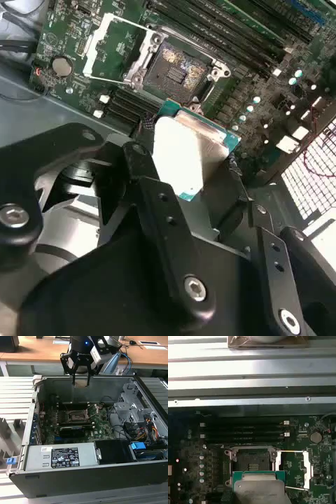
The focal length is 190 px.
The picture puts the cpu at 259,501 at a depth of 6 inches.
The surface at 258,442 lies at roughly 13 inches from the camera.
Measured from the camera, the surface at 174,405 is 8 inches away.
As for the surface at 242,346 and the surface at 232,403, the farther away is the surface at 242,346.
Seen from the camera, of the surface at 259,495 and the surface at 288,449 the further one is the surface at 288,449.
Looking through the camera, the surface at 223,458 is about 13 inches away.
